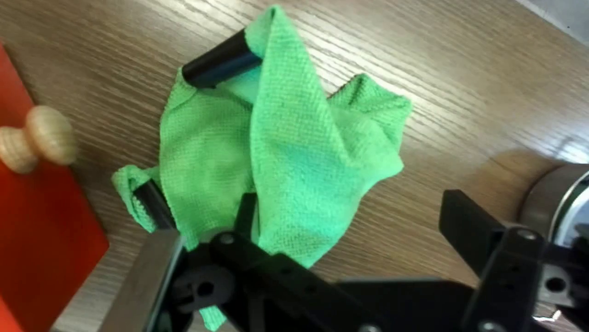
Checking the spot at pixel (195, 297) against the spot at pixel (158, 103), the farther from the camera turns out to be the spot at pixel (158, 103).
From the lens, the spot at pixel (481, 51) is about 22 cm away.
The photo places the spot at pixel (443, 305) at a depth of 9 cm.
Measured point to point, the spot at pixel (134, 313) and the spot at pixel (158, 103) are 13 cm apart.
The distance separating the spot at pixel (481, 51) and the spot at pixel (443, 305) is roughly 20 cm.
The camera's distance to the spot at pixel (69, 105) comes out to 18 cm.
